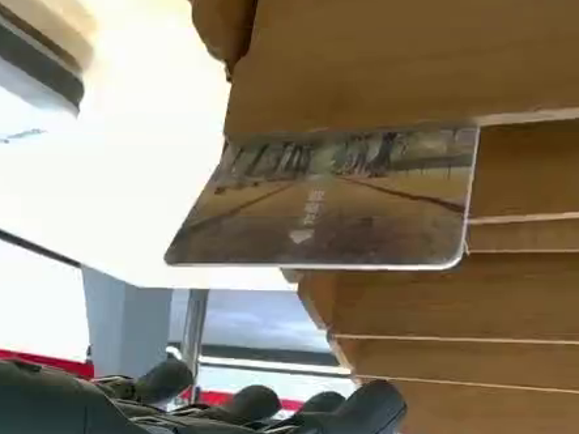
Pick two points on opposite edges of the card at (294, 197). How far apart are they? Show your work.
Physical size: about 5.3 cm
Opposite edges: (199, 197), (468, 197)
Size in the image = 468 - 199 = 269 px
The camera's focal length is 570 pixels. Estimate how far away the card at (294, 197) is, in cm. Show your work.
Distance = focal length * physical size / size in the image = 570 * 5.3 / 269 = 11.2 cm
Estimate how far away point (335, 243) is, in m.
0.10
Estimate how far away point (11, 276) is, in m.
3.46
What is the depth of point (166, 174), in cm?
37.3
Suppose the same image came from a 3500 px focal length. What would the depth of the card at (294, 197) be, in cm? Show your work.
Distance = focal length * physical size / size in the image = 3500 * 5.3 / 269 = 69.0 cm
